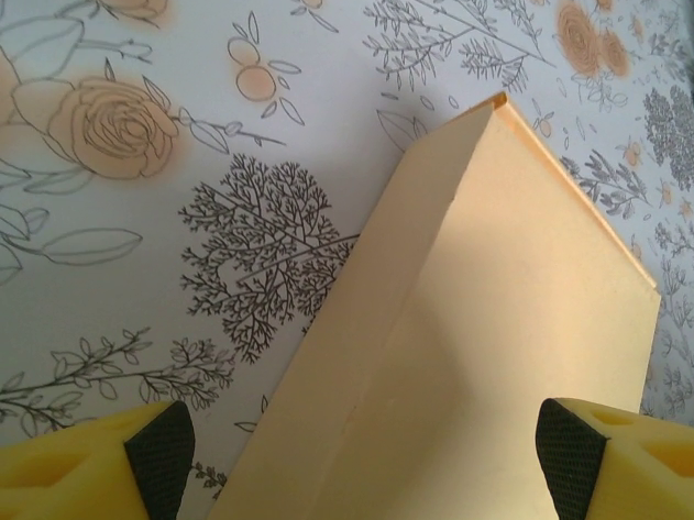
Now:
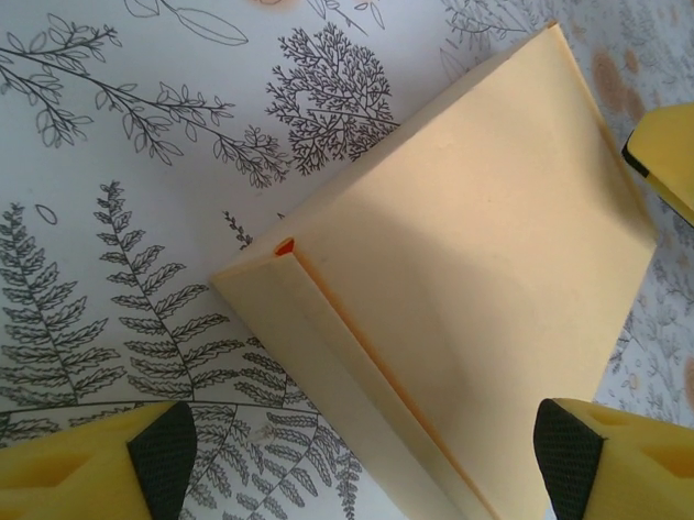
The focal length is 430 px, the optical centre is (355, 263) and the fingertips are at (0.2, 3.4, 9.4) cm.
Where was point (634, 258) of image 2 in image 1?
[642, 315]
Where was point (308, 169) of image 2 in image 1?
[256, 353]
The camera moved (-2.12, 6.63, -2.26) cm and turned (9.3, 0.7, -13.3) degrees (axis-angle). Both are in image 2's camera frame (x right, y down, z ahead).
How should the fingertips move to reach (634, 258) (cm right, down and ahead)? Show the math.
In image 1: (642, 315)
Lens distortion: small
With the camera's turn undone = (642, 315) rotated by (-9.3, -0.7, 13.3) degrees = (619, 454)
Shift in y = 454 - 258 = 196 px
Pixels from centre = 454 - 263 = 191 px
Depth = (focal length × move down - pixels from centre × move ahead) / shift = (430 × 6.63 - 191 × (-2.26)) / 196 = (2850.9 - (-431.66)) / 196 = 3282.56 / 196 = 16.7 cm
Right of the camera = (x - centre x) × depth / focal length = (634 - 355) × 16.7 / 430 = 10.8 cm
Down from the camera = (y - centre y) × depth / focal length = (258 - 263) × 16.7 / 430 = -0.2 cm
From the fingertips = (right, down, depth) - fingertips = (10.8, -0.2, 16.7) - (0.2, 3.4, 9.4) = (10.6, -3.6, 7.3) cm
Between the fingers? no
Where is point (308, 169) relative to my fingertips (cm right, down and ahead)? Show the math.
In image 1: (256, 353)
Lens distortion: small
With the camera's turn undone = (256, 353) rotated by (-9.3, -0.7, 13.3) degrees = (219, 401)
Shift in y = 401 - 169 = 232 px
Pixels from centre = 401 - 263 = 138 px
Depth = (focal length × move down - pixels from centre × move ahead) / shift = (430 × 6.63 - 138 × (-2.26)) / 232 = (2850.9 - (-311.88)) / 232 = 3162.78 / 232 = 13.6 cm
Right of the camera = (x - centre x) × depth / focal length = (308 - 355) × 13.6 / 430 = -1.5 cm
Down from the camera = (y - centre y) × depth / focal length = (169 - 263) × 13.6 / 430 = -3.0 cm
From the fingertips = (right, down, depth) - fingertips = (-1.5, -3.0, 13.6) - (0.2, 3.4, 9.4) = (-1.7, -6.4, 4.2) cm
Between the fingers? no
